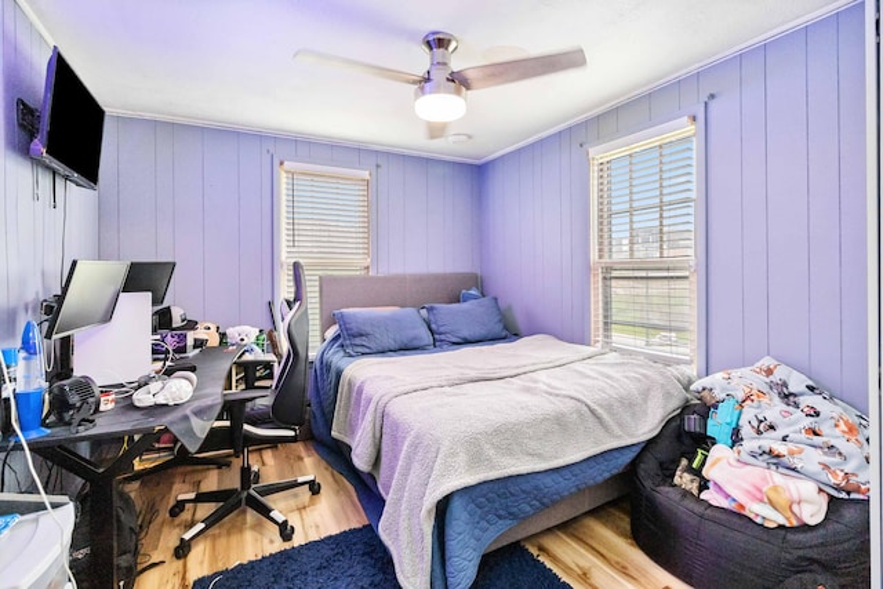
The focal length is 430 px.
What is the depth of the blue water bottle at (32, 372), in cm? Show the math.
Edges: (31, 320), (30, 438)
Physical size ≈ 38.9 cm
Size in pixels = √((31 − 30)² + (438 − 320)²) = 118 px
Depth = focal length × physical size / size in pixels = 430 × 38.9 / 118 = 141.8 cm
